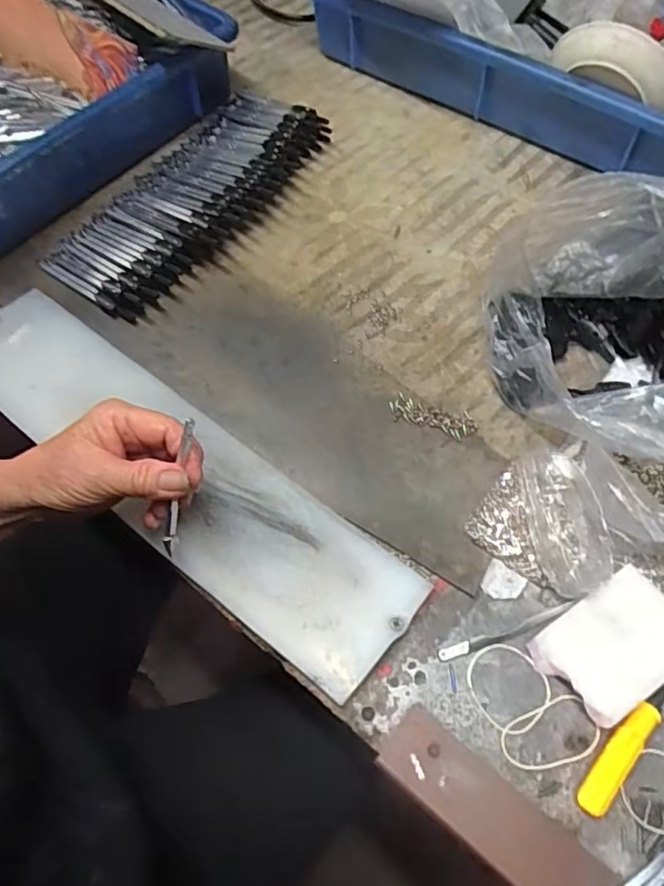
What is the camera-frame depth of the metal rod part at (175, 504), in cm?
35.0
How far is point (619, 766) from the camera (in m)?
0.338
